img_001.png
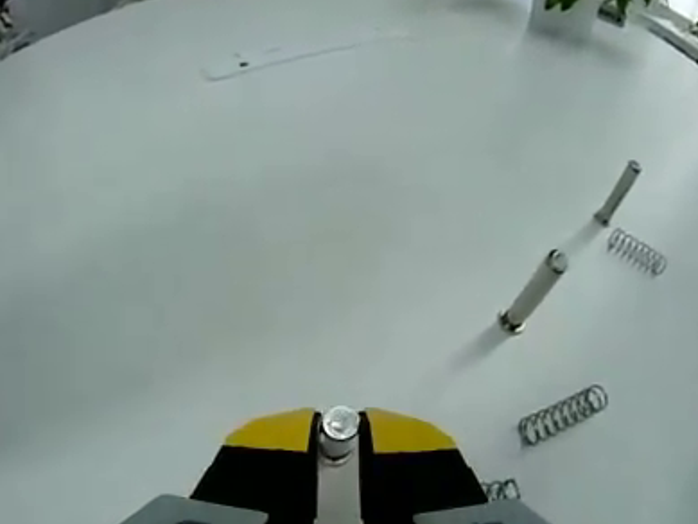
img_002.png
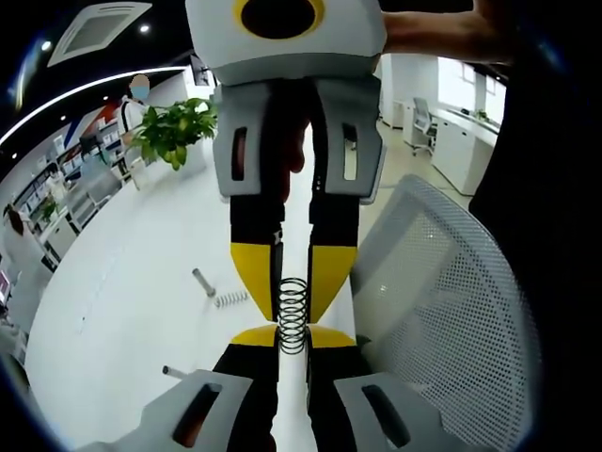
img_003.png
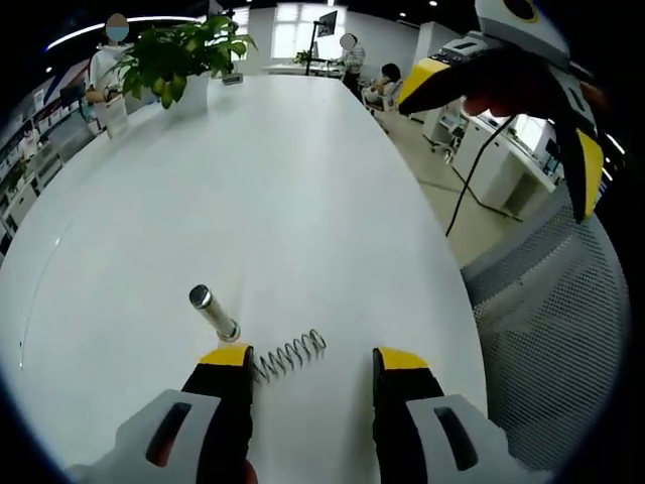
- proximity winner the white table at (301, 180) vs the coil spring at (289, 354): coil spring
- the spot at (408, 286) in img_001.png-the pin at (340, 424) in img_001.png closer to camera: pin at (340, 424) in img_001.png
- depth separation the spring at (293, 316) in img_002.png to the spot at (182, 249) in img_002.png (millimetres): 261
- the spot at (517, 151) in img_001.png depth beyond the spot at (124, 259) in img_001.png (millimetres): 92
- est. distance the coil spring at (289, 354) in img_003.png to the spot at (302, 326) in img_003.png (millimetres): 23
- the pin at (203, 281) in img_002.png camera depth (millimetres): 267
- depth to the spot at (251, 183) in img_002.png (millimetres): 87
